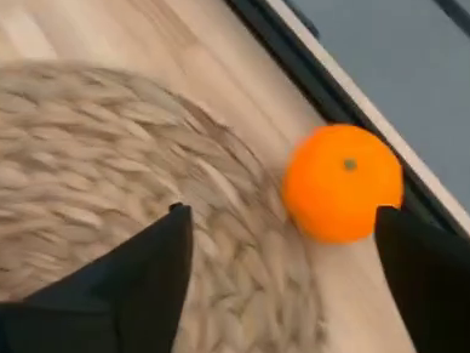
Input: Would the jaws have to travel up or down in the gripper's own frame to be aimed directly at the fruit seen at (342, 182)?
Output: Down.
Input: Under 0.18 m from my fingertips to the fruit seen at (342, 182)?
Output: Yes.
